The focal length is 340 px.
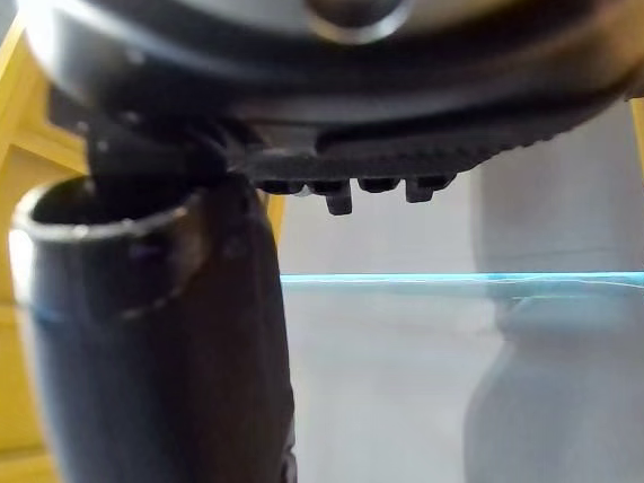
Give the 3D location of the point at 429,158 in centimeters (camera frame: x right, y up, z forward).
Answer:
(2.4, 1.8, 7.7)

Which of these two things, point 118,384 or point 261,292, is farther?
point 261,292

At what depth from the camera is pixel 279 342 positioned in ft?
0.278

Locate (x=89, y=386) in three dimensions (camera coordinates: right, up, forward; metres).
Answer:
(-0.037, -0.023, 0.053)

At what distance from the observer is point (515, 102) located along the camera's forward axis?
62mm

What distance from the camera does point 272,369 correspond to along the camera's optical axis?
78 mm

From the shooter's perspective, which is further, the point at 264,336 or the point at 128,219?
the point at 264,336

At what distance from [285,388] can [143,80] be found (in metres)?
0.071

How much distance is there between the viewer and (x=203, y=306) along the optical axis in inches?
2.20

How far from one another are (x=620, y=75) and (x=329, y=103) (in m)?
0.057

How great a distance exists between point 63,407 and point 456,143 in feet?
0.280

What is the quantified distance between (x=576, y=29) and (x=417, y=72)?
2.6 centimetres

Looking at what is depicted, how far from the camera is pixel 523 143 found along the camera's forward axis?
71mm

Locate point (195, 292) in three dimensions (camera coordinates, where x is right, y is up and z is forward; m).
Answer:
(-0.020, -0.008, 0.055)

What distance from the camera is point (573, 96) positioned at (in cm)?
6.3

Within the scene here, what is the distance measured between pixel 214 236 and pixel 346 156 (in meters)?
0.031

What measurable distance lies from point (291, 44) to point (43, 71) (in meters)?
0.181

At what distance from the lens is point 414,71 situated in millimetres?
57

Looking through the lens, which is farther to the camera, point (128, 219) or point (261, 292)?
point (261, 292)

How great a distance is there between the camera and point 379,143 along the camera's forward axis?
68 mm

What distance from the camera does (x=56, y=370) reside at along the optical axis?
0.173ft
